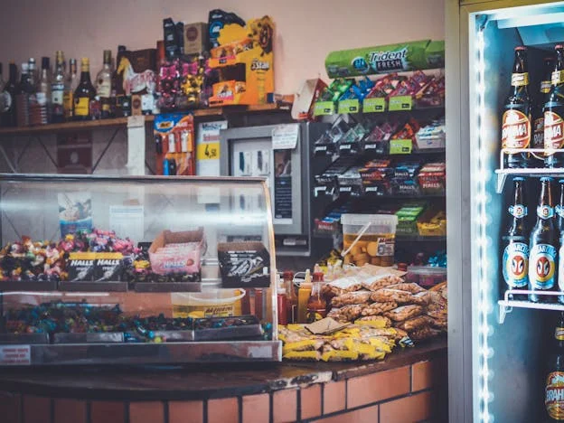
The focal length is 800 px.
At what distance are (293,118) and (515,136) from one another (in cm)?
265

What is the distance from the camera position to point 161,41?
19.6 feet

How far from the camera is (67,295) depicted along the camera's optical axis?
2.52 m

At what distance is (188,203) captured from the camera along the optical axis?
8.70 feet

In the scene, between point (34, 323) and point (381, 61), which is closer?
point (34, 323)

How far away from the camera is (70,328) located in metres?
2.51

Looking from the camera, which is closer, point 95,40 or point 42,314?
point 42,314

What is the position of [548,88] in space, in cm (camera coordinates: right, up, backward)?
(92, 43, -276)

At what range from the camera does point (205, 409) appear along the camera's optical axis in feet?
7.50

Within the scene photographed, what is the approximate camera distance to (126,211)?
271cm

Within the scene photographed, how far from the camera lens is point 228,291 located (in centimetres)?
254

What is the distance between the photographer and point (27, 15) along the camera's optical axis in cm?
704

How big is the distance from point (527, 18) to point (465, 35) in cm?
20

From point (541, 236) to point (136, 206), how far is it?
55.0 inches

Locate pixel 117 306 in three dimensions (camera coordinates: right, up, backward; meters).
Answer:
(-0.52, -0.30, -2.53)

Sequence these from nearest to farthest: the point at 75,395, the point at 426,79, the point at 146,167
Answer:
the point at 75,395 < the point at 426,79 < the point at 146,167

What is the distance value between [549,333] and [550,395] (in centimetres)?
32

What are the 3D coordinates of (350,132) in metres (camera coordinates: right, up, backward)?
(0.40, 0.46, -4.67)

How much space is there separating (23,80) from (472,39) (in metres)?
4.99

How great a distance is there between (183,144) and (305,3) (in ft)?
4.12

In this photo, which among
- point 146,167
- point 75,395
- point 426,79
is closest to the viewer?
point 75,395

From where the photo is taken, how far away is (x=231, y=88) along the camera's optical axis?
5139 mm

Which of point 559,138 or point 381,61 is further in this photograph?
point 381,61
